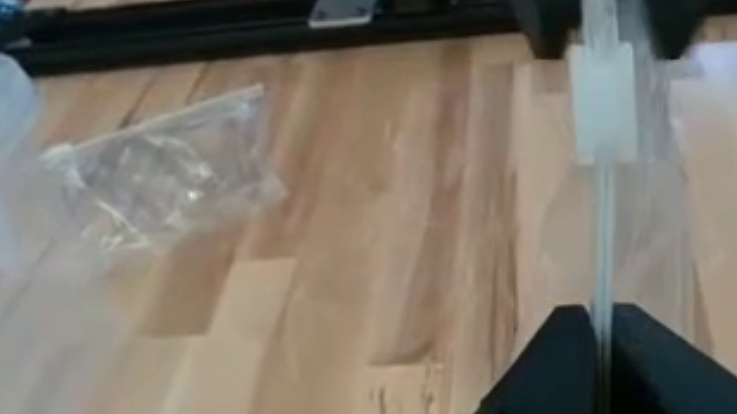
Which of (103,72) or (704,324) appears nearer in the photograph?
(704,324)

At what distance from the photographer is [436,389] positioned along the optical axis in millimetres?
374

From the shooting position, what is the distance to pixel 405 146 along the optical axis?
1.694 feet

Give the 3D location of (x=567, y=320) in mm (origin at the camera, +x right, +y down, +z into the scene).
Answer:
(25, 14, 95)

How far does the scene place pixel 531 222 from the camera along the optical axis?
43.7cm

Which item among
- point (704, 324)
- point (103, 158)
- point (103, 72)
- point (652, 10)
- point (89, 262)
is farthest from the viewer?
point (103, 72)

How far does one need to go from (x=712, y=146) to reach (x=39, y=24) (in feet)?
1.90

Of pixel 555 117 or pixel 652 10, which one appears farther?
pixel 555 117

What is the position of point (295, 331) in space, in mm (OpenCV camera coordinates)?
(-36, 67, 423)

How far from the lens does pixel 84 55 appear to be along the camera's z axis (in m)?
0.68

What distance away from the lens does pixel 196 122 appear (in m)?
0.57

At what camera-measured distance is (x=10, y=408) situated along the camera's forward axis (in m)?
0.43

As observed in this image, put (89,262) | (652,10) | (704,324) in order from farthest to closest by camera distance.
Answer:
(89,262) → (704,324) → (652,10)

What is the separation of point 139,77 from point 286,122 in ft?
0.53

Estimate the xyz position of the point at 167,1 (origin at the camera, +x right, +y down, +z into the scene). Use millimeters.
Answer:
(-169, -179, 708)

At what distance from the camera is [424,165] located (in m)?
0.50

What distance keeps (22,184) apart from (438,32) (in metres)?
0.32

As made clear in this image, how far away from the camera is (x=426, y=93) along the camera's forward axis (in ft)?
1.82

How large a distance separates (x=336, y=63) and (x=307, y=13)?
0.237 ft

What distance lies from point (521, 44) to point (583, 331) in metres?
0.51

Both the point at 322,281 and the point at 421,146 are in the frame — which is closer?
the point at 322,281

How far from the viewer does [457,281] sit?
42.0 centimetres

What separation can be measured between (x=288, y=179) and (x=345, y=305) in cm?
12.3
